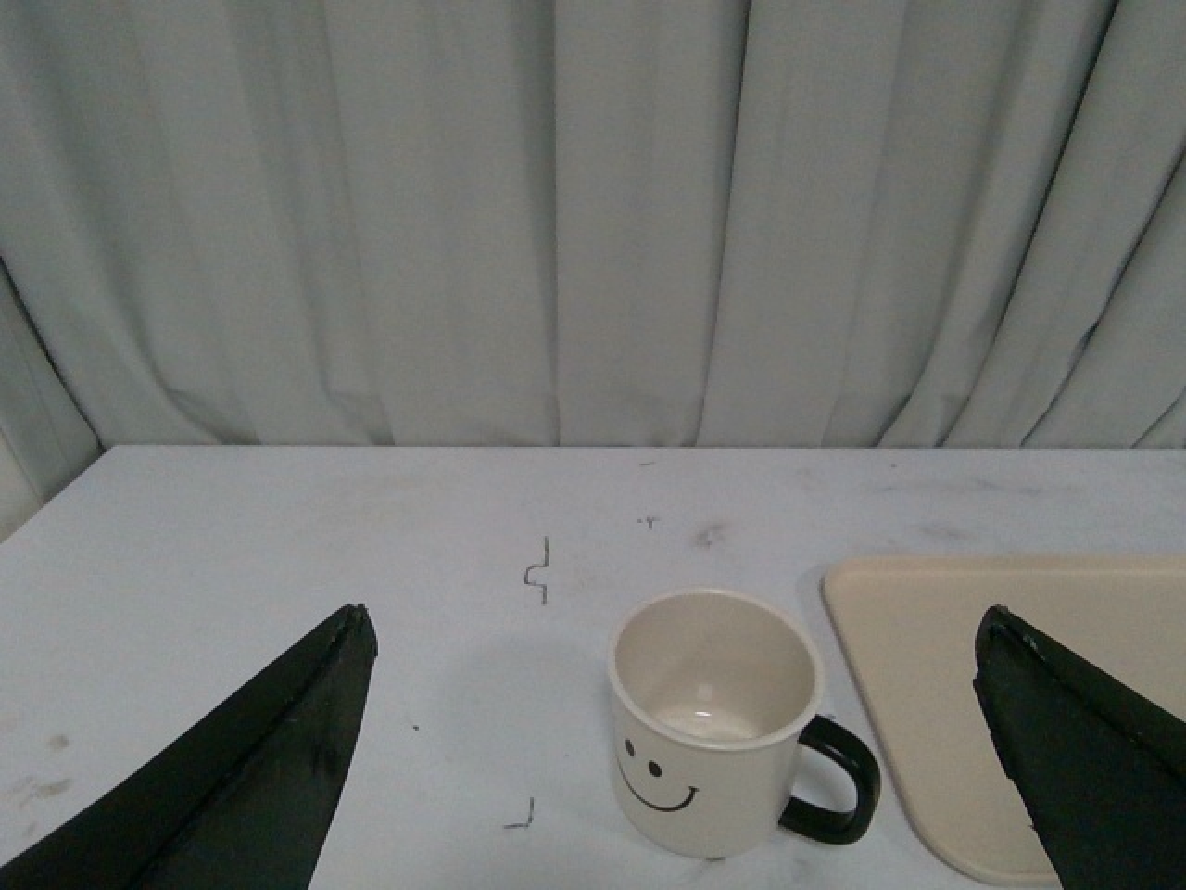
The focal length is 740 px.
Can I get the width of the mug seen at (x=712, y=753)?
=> 90 millimetres.
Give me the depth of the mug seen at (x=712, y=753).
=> 288 millimetres.
